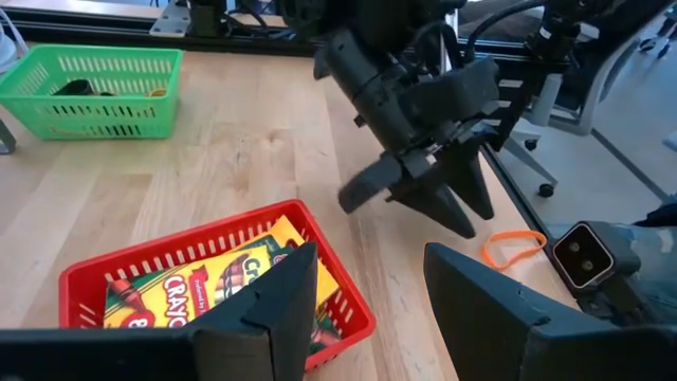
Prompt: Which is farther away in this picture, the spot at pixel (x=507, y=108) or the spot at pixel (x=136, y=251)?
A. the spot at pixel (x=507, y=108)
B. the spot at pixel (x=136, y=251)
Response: A.

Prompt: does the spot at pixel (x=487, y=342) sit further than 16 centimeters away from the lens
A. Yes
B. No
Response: B.

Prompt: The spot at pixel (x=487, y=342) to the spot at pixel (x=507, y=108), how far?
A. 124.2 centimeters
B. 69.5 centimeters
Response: B.

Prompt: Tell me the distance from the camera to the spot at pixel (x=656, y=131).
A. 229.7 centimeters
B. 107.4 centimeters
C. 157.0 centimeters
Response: A.

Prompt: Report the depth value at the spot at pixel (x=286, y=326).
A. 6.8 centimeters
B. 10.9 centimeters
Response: A.

